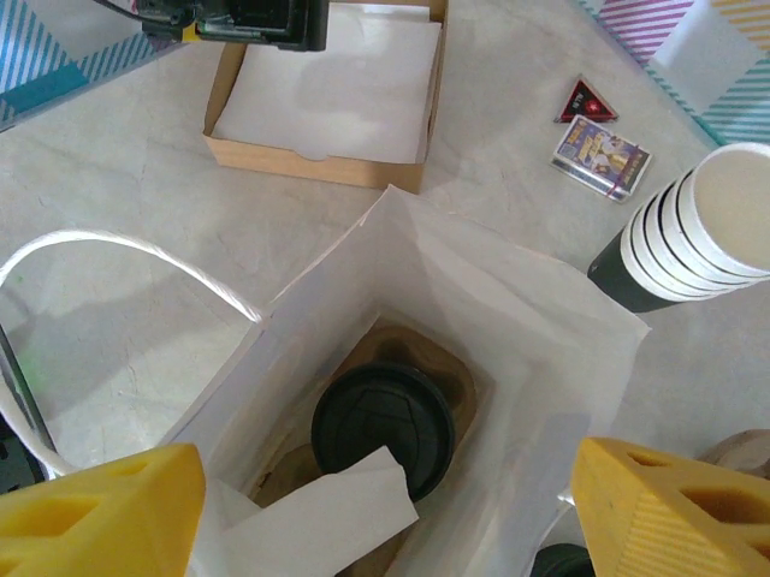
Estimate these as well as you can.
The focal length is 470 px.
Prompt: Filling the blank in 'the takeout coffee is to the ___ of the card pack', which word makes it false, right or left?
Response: right

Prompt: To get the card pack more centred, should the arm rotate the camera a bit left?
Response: no

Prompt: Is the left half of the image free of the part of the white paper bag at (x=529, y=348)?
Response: yes

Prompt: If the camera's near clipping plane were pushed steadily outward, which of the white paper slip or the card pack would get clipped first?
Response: the white paper slip

